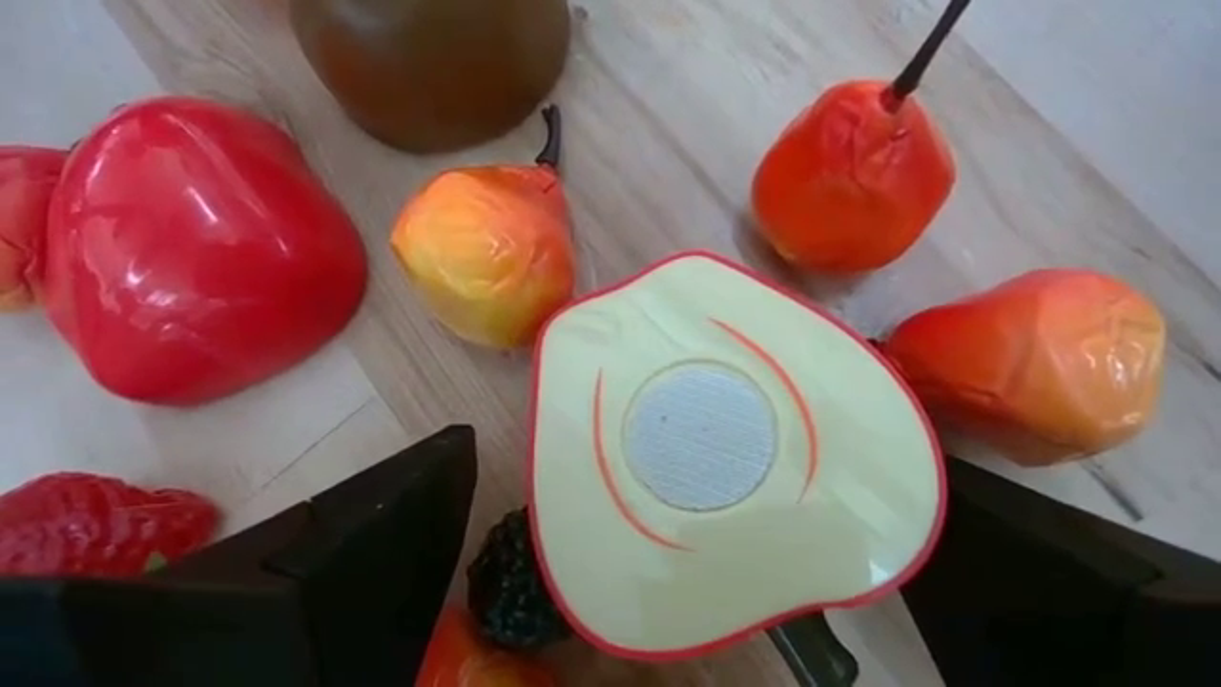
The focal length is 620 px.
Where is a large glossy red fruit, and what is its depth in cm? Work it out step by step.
Pixel: (205, 275)
Opposite edges: (69, 341), (306, 163)
Size in the image = √((306 - 69)² + (341 - 163)²) = 296 px
Real size ≈ 5.3 cm
Depth = focal length · real size / size in the image = 620 · 5.3 / 296 = 11.1 cm
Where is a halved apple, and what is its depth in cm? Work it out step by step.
Pixel: (739, 476)
Opposite edges: (663, 262), (775, 623)
Size in the image = √((775 - 663)² + (623 - 262)²) = 378 px
Real size ≈ 4.7 cm
Depth = focal length · real size / size in the image = 620 · 4.7 / 378 = 7.7 cm
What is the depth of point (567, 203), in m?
0.122
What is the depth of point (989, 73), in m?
0.115
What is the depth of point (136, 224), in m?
0.106
